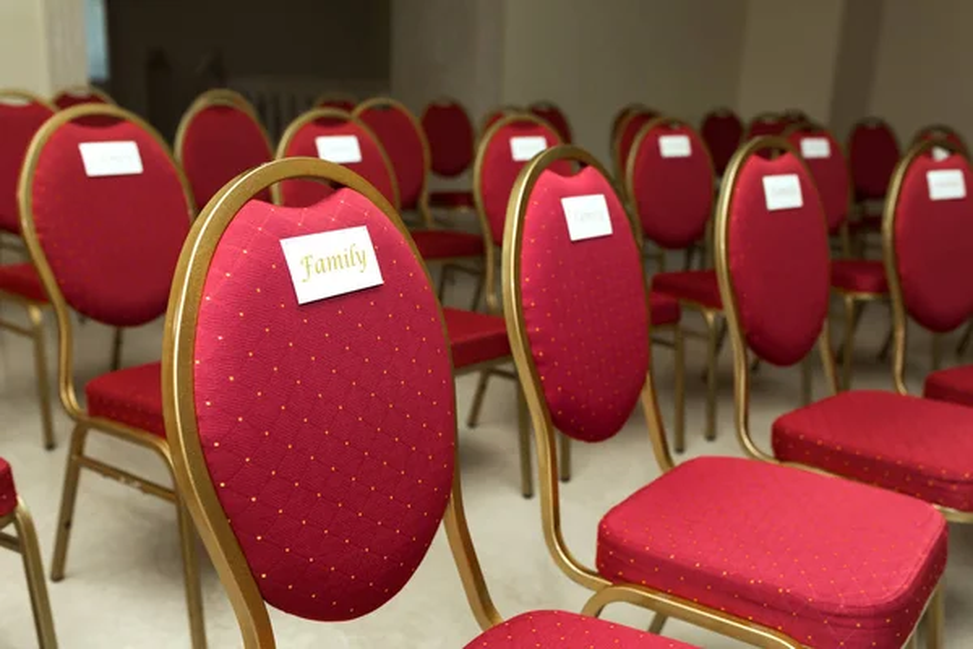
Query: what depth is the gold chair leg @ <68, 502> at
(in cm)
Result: 248.3 cm
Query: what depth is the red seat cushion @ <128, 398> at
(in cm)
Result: 229.9 cm
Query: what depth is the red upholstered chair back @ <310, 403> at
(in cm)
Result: 155.3 cm
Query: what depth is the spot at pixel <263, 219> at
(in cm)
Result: 153.5 cm
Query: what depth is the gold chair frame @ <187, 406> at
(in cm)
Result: 146.2 cm
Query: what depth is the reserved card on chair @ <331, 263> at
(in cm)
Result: 158.9 cm
